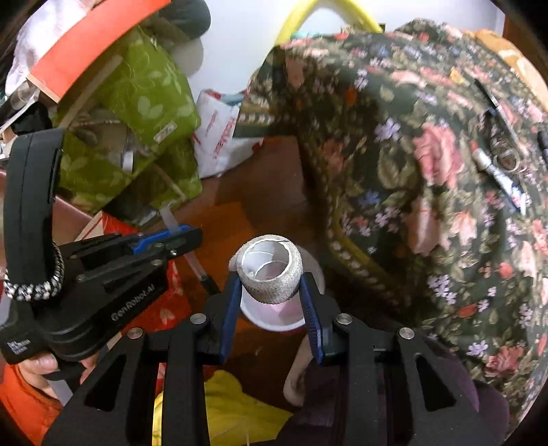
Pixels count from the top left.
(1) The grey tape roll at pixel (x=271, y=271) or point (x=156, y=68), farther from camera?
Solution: That's point (x=156, y=68).
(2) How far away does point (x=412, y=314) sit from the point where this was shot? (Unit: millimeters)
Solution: Maybe 186 mm.
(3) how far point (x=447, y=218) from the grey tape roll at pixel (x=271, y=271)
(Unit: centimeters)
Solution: It's about 16.1 cm.
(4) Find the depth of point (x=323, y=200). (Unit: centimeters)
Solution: Point (x=323, y=200) sits about 31.8 cm away.
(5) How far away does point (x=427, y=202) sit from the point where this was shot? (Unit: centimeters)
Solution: It's about 15.0 cm away.
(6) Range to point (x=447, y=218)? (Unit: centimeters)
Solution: Somewhere near 13.6 cm.
